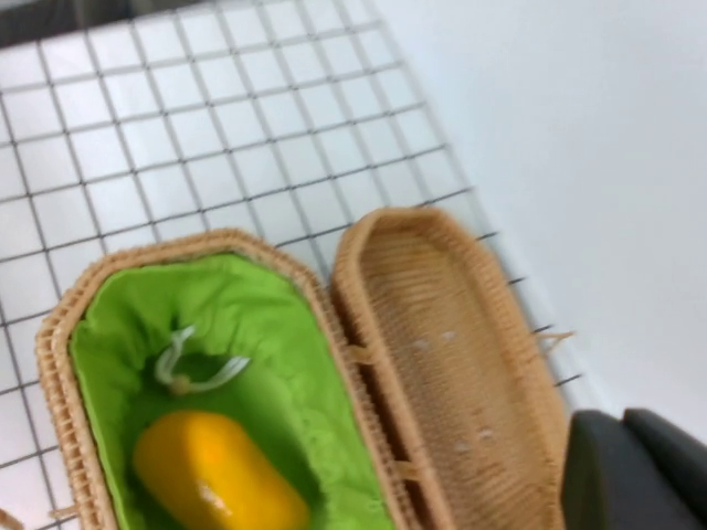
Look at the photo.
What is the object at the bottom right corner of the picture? It is a dark, blurry object that looks like part of the gripper.
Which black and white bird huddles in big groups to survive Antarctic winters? The emperor penguin
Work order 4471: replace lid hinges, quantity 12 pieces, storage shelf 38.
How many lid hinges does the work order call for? The work order calls for 12 pieces.
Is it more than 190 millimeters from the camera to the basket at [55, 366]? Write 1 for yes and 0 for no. 1
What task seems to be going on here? The gripper may be getting ready to pick something out of a basket, though no grasp is happening yet.
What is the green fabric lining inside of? A woven basket
